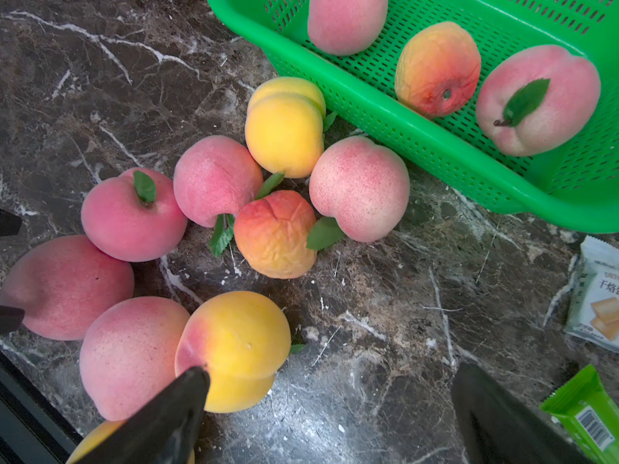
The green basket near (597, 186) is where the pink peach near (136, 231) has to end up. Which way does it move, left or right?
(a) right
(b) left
(a) right
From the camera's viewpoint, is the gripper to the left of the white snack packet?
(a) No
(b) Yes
(b) Yes
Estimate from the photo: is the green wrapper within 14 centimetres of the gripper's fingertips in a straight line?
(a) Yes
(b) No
(b) No
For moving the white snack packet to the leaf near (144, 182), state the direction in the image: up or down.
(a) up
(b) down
(a) up
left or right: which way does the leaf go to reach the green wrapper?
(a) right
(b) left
(a) right
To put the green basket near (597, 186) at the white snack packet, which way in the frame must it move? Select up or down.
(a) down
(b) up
(a) down
